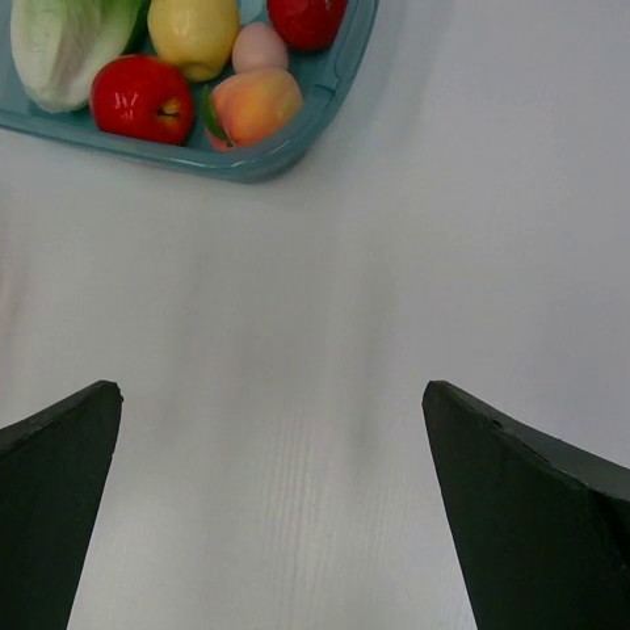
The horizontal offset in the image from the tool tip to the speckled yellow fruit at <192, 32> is 6.7 cm to the left.
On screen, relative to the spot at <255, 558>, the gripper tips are higher.
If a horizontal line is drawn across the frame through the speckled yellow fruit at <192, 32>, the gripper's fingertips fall below it.
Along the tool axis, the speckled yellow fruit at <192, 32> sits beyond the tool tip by 35.3 cm.
